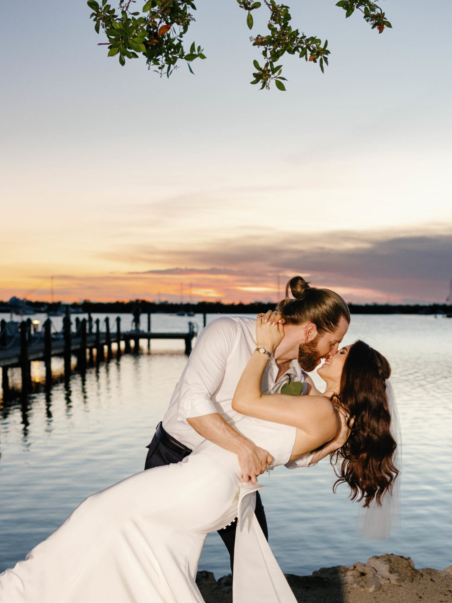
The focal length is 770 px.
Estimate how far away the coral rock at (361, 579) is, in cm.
620.7
